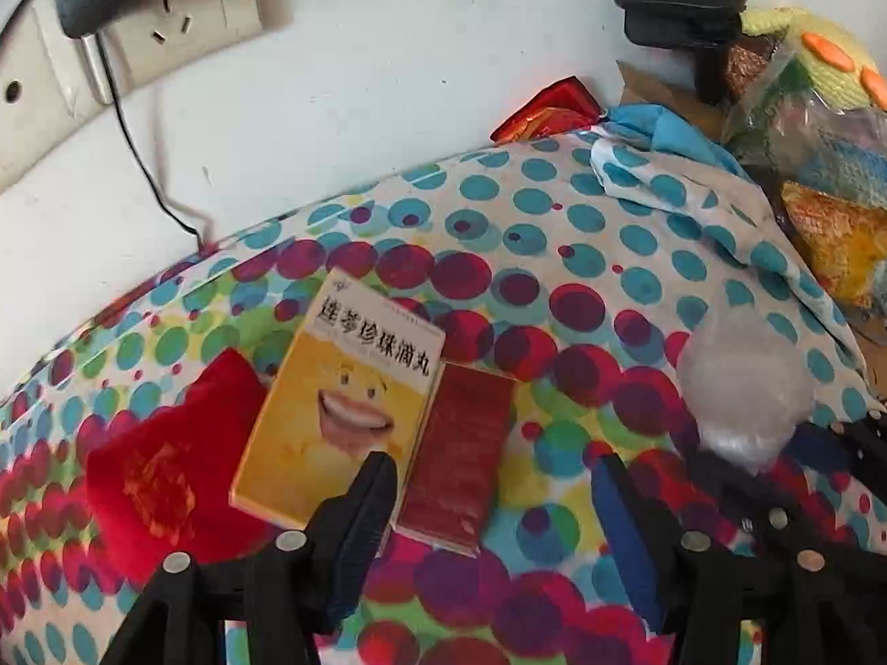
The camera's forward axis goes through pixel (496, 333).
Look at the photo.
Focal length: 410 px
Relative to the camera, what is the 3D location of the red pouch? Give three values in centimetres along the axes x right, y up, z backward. (-11.0, -4.2, -10.0)
